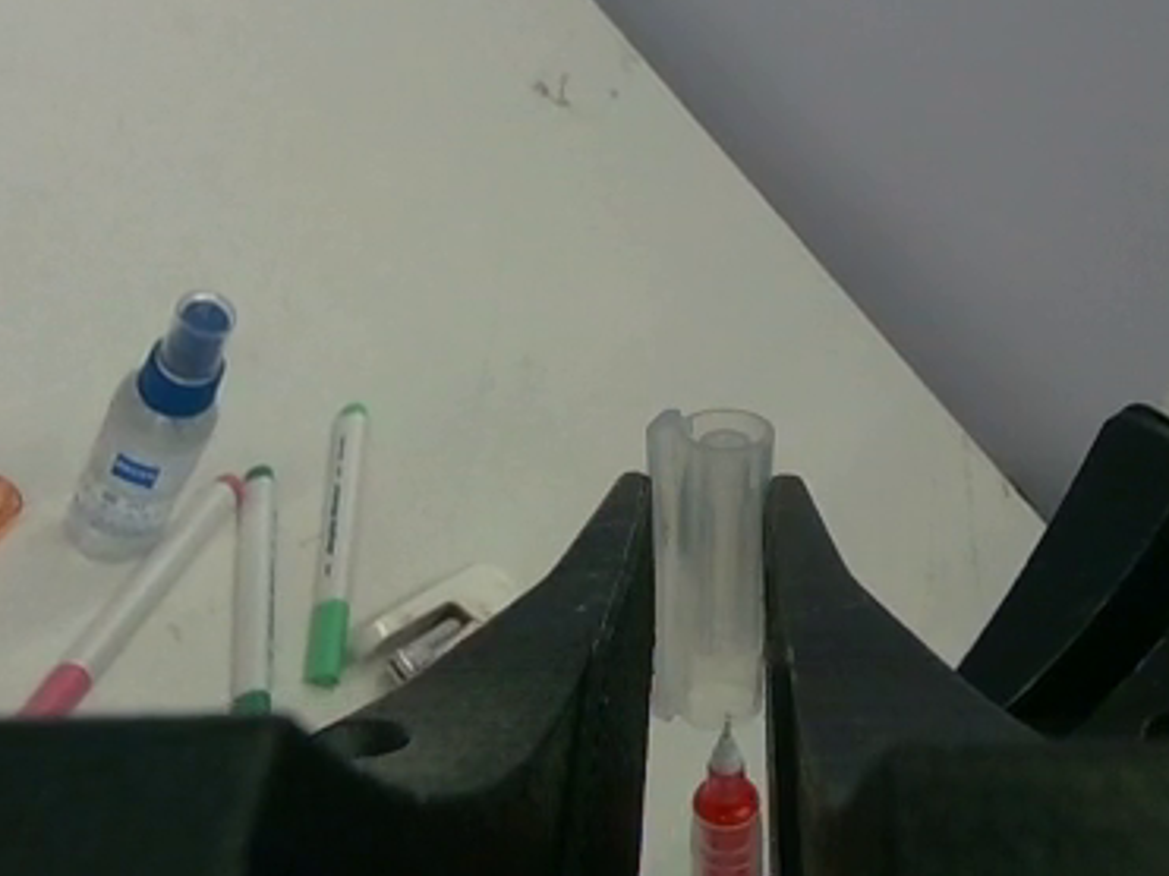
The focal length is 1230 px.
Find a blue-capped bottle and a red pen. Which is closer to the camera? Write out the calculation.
Blue-capped bottle: pixel (159, 426), depth ≈ 38.0 cm
Red pen: pixel (726, 805), depth ≈ 16.2 cm
Comparison: 16.2 < 38.0
Closer: red pen
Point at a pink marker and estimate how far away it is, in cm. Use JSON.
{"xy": [159, 571], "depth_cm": 43.2}
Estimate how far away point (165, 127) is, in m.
0.557
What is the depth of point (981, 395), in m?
0.810
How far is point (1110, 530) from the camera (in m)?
0.214
